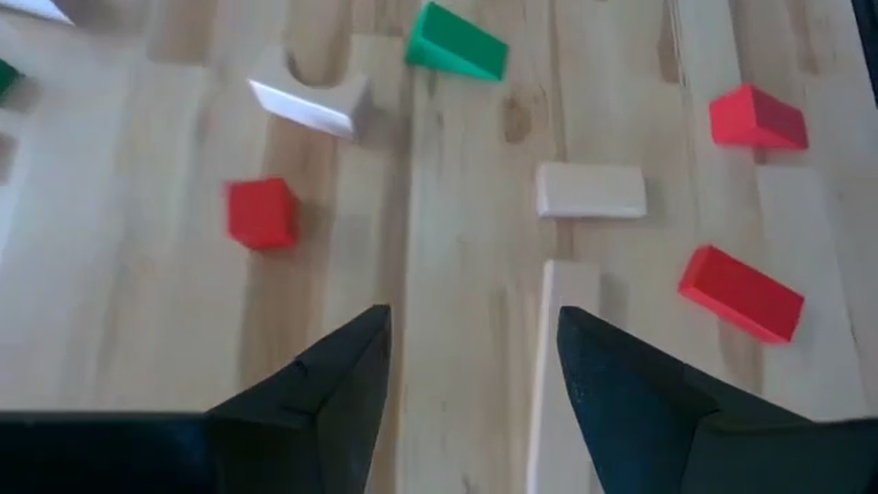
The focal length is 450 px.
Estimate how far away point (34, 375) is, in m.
0.228
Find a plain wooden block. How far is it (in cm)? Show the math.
Position in the image: (583, 191)
Edge pixels: (538, 190), (645, 190)
Apparent span = 645 - 538 = 107 px
Real span ~ 6.3 cm
Distance = focal length * real span / apparent span = 450 * 6.3 / 107 = 26.5 cm
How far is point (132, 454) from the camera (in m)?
0.035
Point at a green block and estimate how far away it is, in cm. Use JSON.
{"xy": [453, 47], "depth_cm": 27.4}
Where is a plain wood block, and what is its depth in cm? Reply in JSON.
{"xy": [559, 460], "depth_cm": 23.3}
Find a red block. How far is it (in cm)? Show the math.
Position in the image: (723, 286)
Edge pixels: (728, 321), (757, 270)
Apparent span = sqrt((757 - 728)**2 + (321 - 270)**2) = 59 px
Real span ~ 3.3 cm
Distance = focal length * real span / apparent span = 450 * 3.3 / 59 = 25.2 cm
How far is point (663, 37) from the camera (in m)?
0.305
